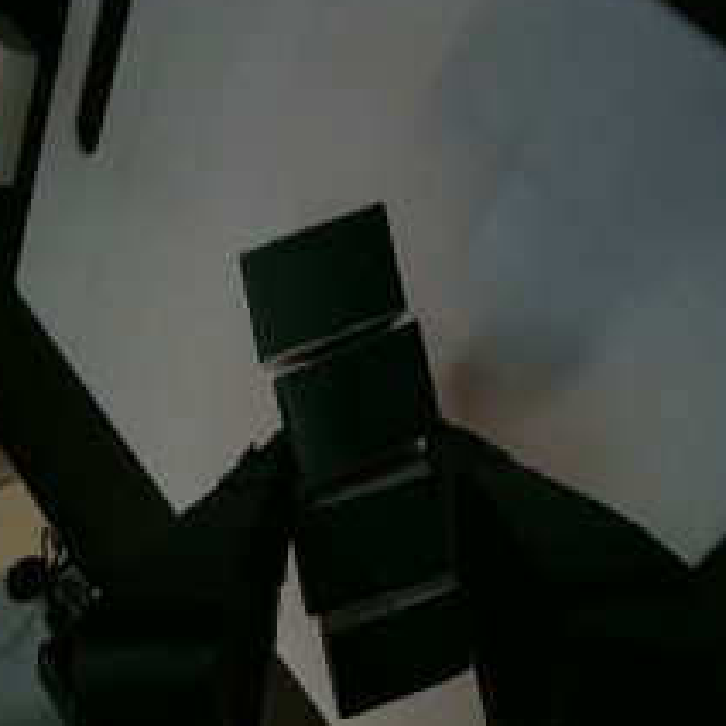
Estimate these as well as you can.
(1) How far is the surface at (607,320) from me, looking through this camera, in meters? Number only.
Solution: 0.202
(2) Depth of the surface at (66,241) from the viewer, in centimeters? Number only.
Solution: 34.8
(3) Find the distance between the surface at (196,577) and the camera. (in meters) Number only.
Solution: 0.078
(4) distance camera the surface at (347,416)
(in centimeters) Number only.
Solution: 12.0
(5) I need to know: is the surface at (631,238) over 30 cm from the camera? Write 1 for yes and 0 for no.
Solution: 0
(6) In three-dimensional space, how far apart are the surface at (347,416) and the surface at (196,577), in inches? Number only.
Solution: 2.0
